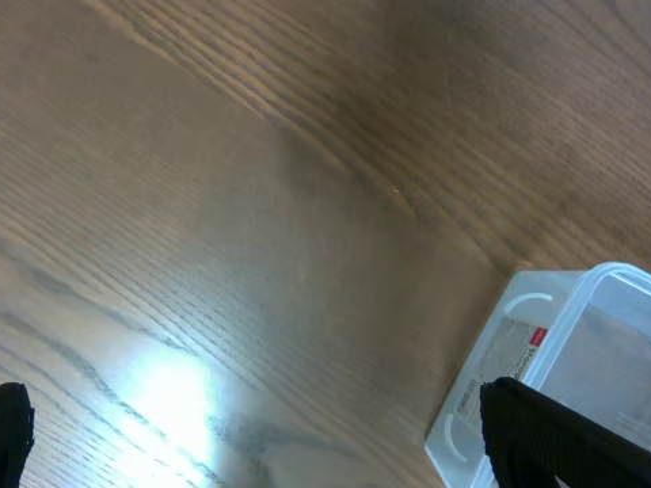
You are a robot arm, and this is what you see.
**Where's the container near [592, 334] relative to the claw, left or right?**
right

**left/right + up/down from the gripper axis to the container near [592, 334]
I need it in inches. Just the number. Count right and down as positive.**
(10.0, 5.6)

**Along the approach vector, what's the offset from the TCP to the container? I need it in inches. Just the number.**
8.2

